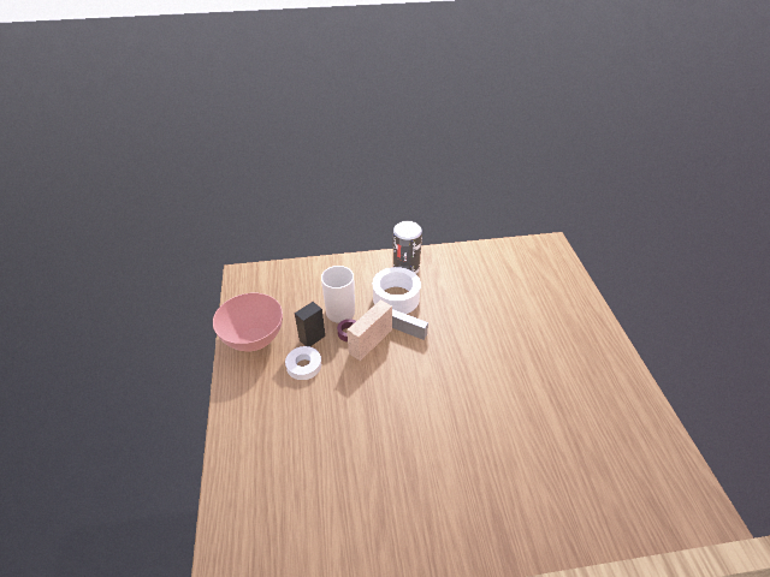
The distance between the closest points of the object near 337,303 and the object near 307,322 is 3.6 cm.
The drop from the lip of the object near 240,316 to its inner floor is 6.9 cm.
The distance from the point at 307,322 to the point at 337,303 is 8.6 cm.
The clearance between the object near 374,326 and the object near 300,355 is 5.9 cm.
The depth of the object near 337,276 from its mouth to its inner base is 10.7 cm.
